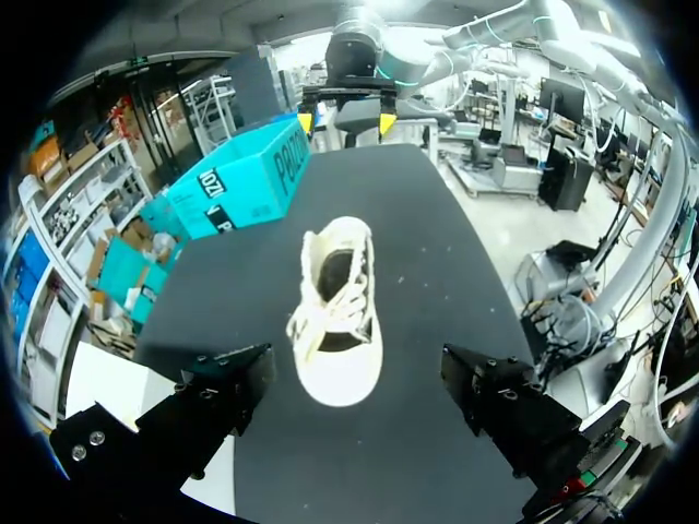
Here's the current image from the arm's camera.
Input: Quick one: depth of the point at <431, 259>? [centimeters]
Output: 34.3
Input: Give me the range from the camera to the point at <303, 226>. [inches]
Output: 17.6
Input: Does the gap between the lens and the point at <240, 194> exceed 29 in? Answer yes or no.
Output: No
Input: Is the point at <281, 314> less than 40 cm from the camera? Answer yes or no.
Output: Yes
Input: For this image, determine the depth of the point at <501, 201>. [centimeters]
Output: 164.1
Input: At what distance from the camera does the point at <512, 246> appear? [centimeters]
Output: 129.6
